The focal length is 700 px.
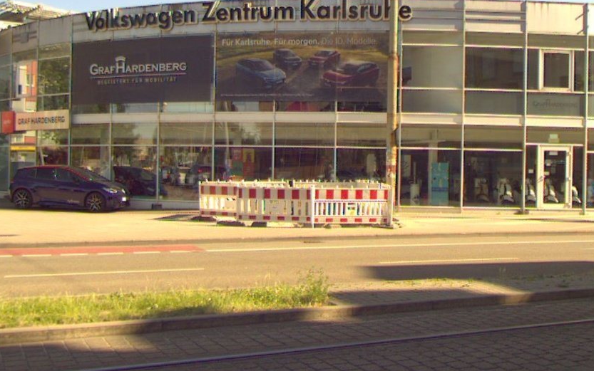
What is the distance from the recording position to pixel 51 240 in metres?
14.5

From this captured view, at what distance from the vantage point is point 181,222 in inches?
688

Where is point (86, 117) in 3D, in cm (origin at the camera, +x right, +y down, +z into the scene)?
(-845, -261, 2796)

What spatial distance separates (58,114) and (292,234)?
50.1ft

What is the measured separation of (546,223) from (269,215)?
25.0ft

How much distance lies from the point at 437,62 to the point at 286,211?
934 centimetres

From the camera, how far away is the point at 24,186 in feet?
80.6

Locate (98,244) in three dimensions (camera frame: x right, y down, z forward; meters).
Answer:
(-3.87, 1.11, 13.63)

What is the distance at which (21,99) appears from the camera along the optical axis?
3144 centimetres

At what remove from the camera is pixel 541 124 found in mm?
25985

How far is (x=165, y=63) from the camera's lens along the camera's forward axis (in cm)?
2555

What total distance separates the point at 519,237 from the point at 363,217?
6.11m

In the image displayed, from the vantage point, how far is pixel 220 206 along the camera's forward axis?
67.3 ft

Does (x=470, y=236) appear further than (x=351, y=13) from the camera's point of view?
No

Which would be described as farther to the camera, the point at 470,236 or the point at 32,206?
the point at 32,206

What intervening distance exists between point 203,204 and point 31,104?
631 inches

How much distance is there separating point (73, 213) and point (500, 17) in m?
15.5

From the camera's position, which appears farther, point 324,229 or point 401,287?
point 324,229

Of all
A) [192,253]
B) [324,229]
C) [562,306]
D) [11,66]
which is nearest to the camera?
[562,306]

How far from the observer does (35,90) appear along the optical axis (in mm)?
28896

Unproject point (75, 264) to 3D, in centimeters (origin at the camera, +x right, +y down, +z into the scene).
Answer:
(-334, 115, 1056)

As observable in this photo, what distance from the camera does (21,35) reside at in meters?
29.3

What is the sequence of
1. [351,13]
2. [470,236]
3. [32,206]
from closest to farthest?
[470,236] → [32,206] → [351,13]
